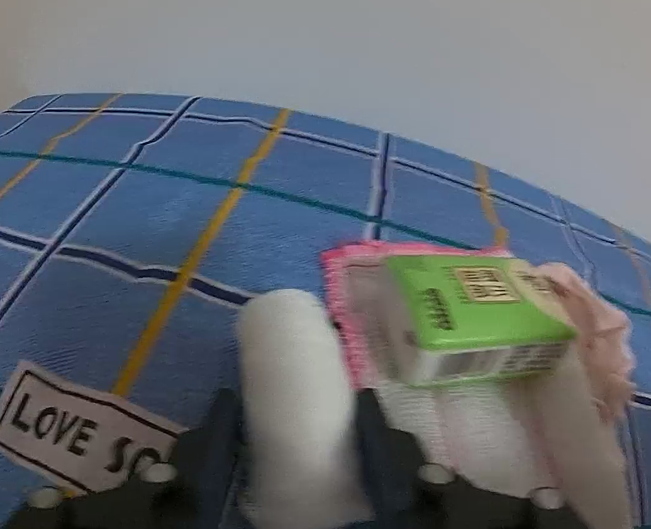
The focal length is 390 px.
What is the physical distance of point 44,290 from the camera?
0.133m

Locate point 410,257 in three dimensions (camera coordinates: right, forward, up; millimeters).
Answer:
(32, 145, 3)

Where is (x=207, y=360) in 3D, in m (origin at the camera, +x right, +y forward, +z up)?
(-0.041, 0.127, -0.033)

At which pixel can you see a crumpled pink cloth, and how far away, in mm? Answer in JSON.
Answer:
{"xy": [603, 332], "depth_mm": 154}

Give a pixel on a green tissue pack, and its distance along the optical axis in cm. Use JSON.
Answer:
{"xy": [472, 314], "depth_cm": 12.1}

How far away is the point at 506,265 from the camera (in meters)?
0.144

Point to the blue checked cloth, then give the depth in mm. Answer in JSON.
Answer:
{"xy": [68, 243], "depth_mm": 153}

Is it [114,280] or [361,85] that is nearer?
[114,280]

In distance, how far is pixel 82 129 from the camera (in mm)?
226

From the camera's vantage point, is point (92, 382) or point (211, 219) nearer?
point (92, 382)

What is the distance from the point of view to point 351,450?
95 millimetres

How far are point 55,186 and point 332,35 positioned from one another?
20.5 centimetres

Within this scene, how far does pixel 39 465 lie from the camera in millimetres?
86

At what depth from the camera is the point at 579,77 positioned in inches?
8.61

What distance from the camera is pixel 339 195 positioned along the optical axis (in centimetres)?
20.6

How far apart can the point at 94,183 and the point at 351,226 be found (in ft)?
0.470

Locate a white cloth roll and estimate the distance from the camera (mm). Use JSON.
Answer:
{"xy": [289, 365], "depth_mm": 110}

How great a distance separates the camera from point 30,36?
23.5 cm

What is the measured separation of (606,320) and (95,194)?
0.277 meters

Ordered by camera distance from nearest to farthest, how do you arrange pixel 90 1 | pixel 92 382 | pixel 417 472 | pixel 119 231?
pixel 417 472, pixel 92 382, pixel 119 231, pixel 90 1
